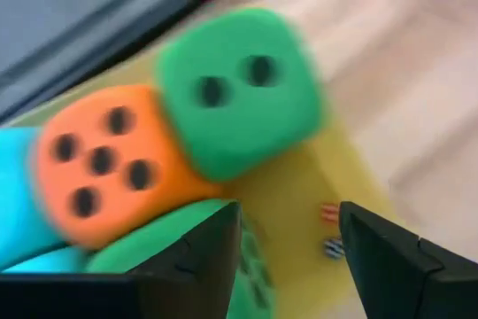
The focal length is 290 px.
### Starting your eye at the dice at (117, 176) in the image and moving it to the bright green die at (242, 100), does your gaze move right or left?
Right.

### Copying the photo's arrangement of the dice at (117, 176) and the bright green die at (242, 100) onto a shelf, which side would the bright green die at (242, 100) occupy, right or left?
Right.

